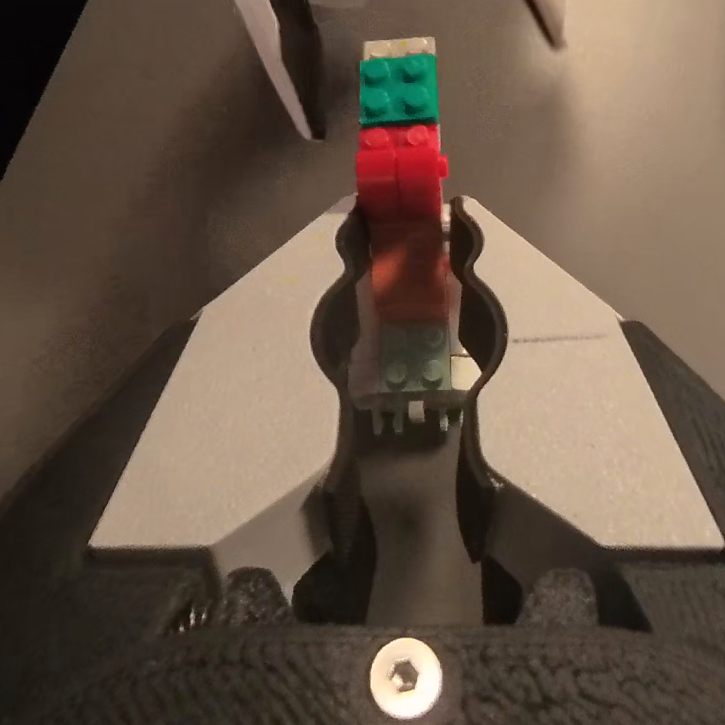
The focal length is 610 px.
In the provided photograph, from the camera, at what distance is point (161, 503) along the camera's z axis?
0.244ft

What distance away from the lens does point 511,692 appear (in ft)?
0.18

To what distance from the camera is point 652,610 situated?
62mm

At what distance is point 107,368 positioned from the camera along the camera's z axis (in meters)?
0.19

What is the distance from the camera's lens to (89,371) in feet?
0.64

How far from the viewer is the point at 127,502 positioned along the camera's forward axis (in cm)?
7.5

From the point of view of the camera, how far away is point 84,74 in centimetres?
23.2

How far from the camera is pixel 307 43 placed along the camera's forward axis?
141mm
